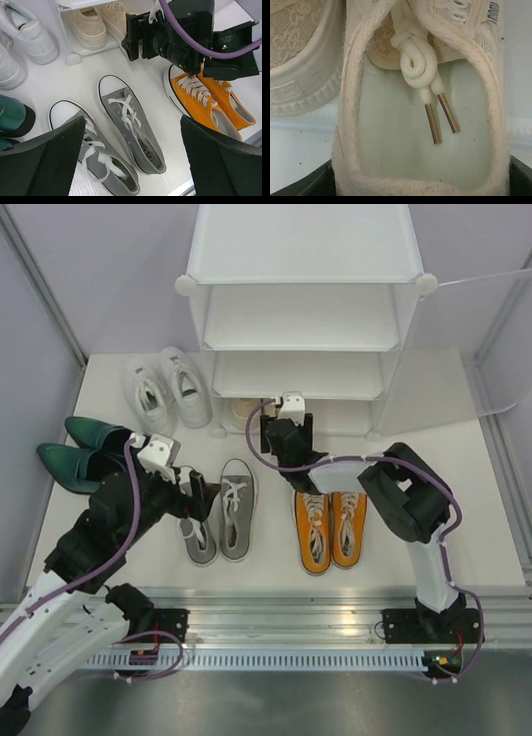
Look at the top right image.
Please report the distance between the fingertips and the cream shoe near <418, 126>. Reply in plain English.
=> About 0.018 metres straight-line.
